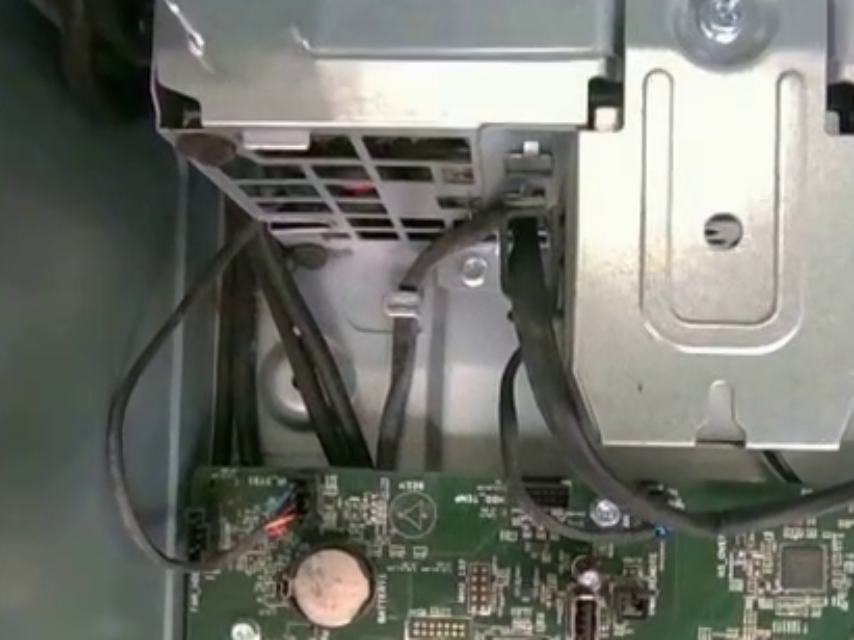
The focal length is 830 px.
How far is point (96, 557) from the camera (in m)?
0.176
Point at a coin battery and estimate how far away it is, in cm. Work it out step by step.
Location: (329, 582)
Endpoints: (302, 557), (360, 614)
Apparent span = √((360 - 302)² + (614 - 557)²) = 81 px
True span ≈ 2.1 cm
Distance = focal length × true span / apparent span = 830 × 2.1 / 81 = 21.5 cm
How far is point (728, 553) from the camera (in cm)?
21.5
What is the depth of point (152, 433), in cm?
20.1
